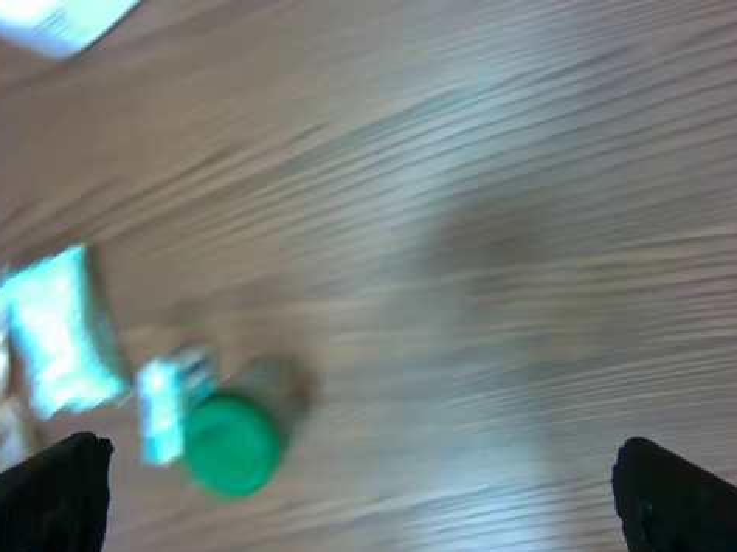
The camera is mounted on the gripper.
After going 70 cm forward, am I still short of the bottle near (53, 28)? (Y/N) N.
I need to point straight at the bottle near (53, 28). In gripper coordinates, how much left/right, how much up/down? 22.5 cm to the left, then 8.4 cm up.
